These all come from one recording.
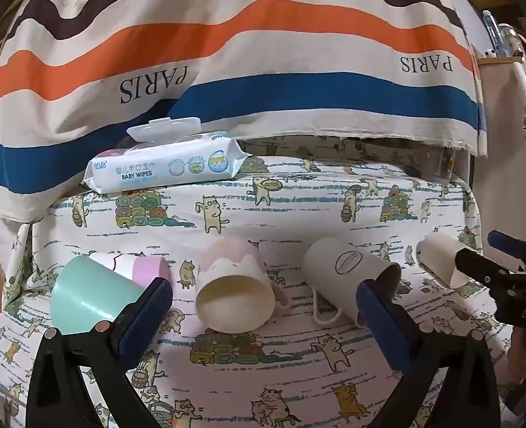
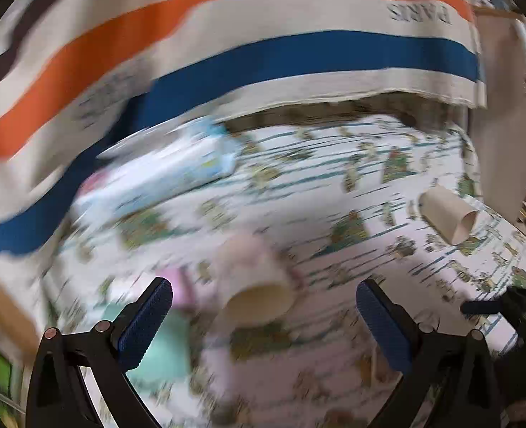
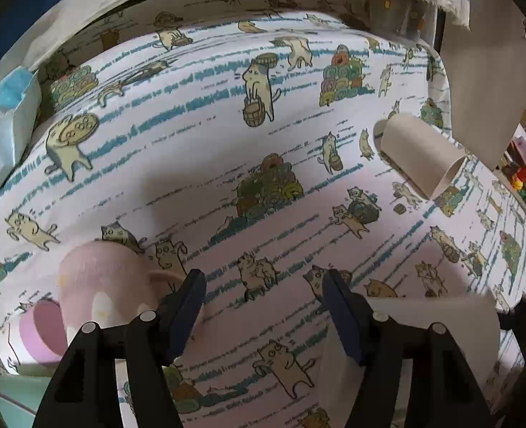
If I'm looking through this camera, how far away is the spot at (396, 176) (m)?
0.243
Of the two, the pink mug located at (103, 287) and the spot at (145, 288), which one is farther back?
spot at (145, 288)
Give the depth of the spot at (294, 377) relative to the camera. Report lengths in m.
0.130
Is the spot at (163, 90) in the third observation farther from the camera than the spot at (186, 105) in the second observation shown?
no
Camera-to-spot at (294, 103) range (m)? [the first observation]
0.316
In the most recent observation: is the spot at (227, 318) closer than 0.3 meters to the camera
yes
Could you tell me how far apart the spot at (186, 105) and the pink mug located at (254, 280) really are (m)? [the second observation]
0.239
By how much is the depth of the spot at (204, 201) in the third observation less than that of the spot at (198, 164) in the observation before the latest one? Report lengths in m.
0.036
